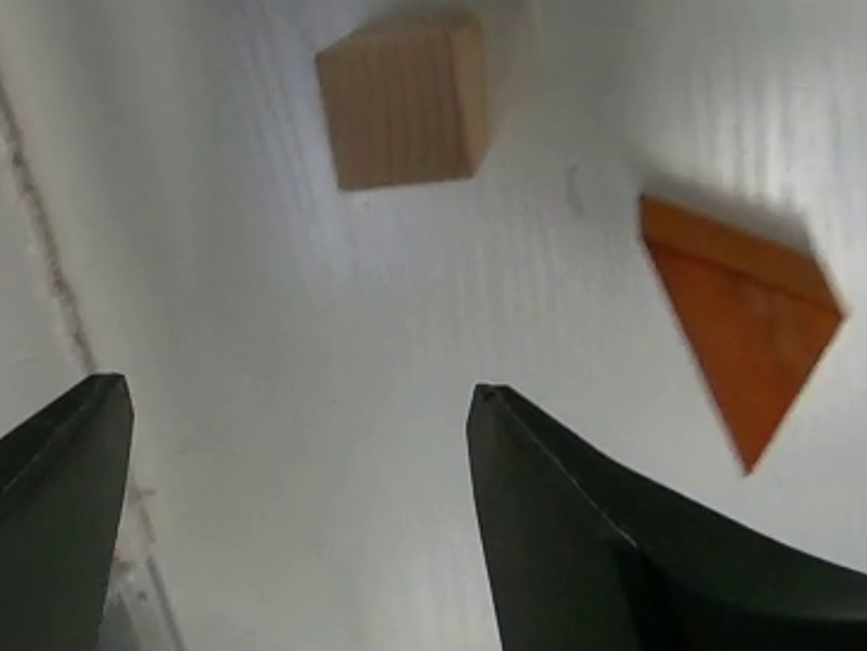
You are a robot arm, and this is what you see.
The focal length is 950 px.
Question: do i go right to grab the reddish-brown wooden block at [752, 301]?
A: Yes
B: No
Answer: A: Yes

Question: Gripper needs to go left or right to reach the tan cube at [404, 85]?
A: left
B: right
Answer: B: right

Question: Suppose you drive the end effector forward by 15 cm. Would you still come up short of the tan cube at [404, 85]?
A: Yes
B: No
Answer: B: No

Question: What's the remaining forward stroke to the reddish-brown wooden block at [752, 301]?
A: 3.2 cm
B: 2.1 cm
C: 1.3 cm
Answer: A: 3.2 cm

